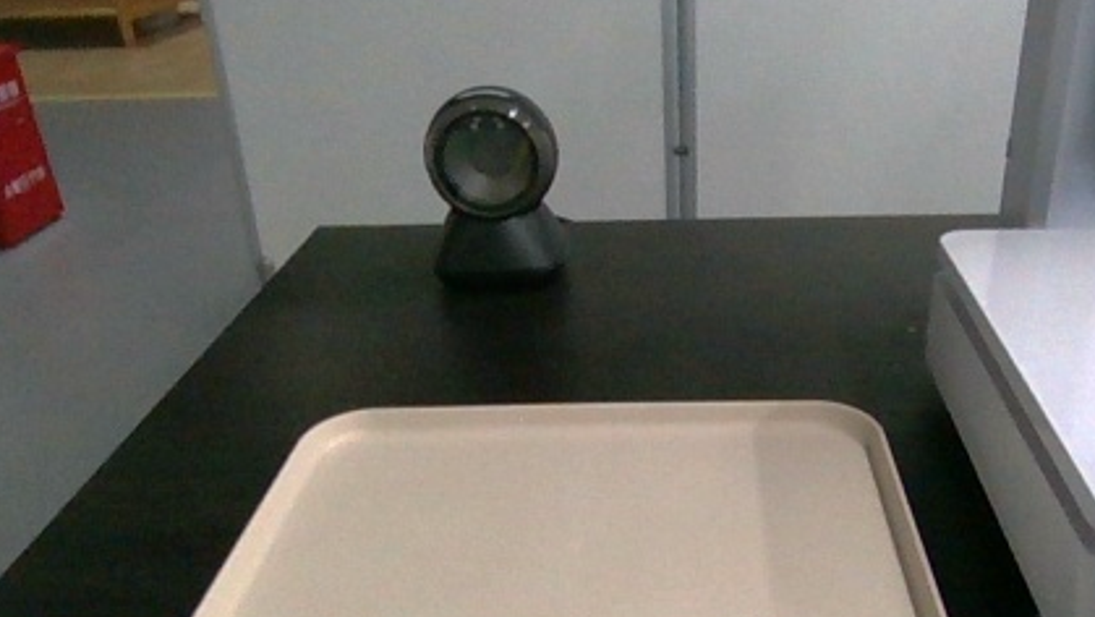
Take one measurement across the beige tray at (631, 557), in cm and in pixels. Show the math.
Actual size ~ 30.2 cm
Opposite edges: (227, 563), (922, 554)
Apparent size = sqrt((922 - 227)**2 + (563 - 554)**2) = 695 px
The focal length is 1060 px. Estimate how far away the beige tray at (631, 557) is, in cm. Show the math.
Distance from the camera = focal length * actual size / apparent size = 1060 * 30.2 / 695 = 46.1 cm
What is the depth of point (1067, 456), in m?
0.375
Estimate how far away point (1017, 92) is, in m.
0.671
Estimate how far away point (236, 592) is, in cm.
45.2
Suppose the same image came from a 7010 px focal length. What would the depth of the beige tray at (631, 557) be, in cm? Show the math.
Distance from the camera = focal length * actual size / apparent size = 7010 * 30.2 / 695 = 304.6 cm
